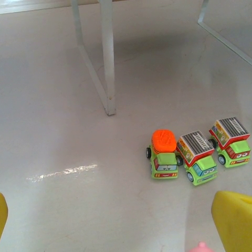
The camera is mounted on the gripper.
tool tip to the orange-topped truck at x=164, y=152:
0.15 metres.
